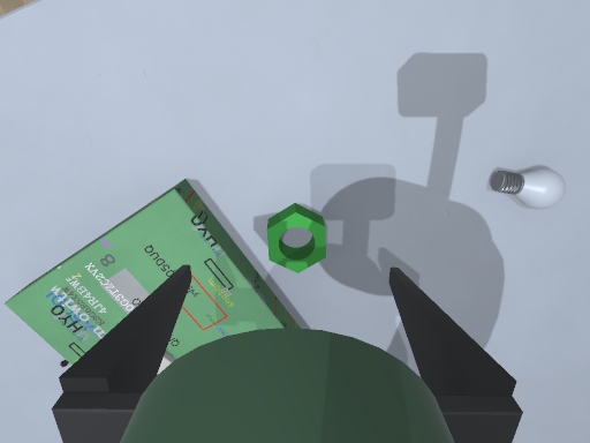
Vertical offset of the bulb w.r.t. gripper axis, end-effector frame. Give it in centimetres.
Target offset 2.3cm up.
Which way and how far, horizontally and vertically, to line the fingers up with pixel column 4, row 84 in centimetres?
You'd go 17.4cm to the left and 8.4cm up.
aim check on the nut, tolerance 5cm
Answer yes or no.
yes
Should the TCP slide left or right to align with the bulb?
Right, judging by the image.
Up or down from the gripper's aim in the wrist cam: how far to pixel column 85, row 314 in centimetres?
Go 6.2cm down.
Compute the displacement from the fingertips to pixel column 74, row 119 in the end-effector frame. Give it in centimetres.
13.7cm to the left, 6.3cm up and 8.2cm forward in the gripper frame.
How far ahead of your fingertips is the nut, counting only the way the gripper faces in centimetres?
Roughly 7.0cm ahead of the tips.
